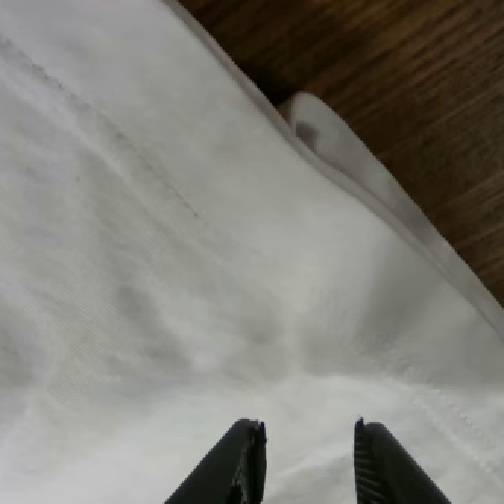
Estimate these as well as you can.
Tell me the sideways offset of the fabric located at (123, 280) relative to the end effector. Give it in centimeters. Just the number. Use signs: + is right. -4.0
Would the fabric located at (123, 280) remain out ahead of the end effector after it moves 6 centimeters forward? No
